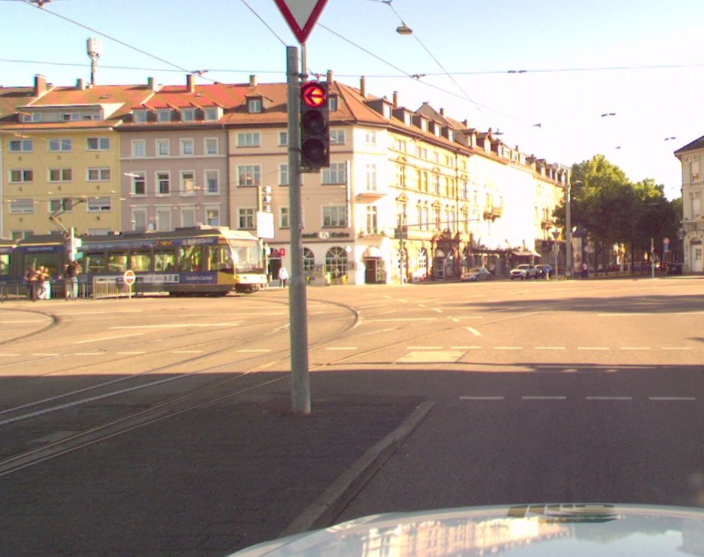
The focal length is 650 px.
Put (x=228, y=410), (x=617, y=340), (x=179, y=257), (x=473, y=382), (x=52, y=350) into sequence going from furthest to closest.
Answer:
(x=179, y=257), (x=52, y=350), (x=617, y=340), (x=473, y=382), (x=228, y=410)

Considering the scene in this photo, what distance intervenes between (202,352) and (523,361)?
5.57 metres

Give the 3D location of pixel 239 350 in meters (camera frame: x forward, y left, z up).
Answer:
(12.09, 1.68, -1.18)

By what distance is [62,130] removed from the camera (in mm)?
67401

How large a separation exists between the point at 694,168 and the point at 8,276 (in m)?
49.5

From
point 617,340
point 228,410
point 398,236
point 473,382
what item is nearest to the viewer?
point 228,410

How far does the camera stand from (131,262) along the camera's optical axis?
3851 centimetres

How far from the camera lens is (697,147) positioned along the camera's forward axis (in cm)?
5080

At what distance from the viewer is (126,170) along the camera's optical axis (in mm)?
66807

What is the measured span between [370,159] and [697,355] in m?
53.2

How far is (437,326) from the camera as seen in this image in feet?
46.5

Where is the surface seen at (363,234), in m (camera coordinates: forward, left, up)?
(60.38, -1.46, 3.94)

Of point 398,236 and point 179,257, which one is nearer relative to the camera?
point 179,257

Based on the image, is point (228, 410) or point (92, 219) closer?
point (228, 410)

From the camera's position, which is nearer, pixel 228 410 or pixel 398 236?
pixel 228 410

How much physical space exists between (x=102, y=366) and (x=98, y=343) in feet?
11.7

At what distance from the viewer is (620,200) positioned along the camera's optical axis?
63591 mm

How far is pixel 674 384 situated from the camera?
22.8ft

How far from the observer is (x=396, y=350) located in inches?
427

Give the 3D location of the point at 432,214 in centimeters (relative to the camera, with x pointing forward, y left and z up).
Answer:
(6882, -865, 659)

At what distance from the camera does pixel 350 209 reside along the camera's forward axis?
198 feet

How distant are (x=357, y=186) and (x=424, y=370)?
5233cm

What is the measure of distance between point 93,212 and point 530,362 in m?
64.2
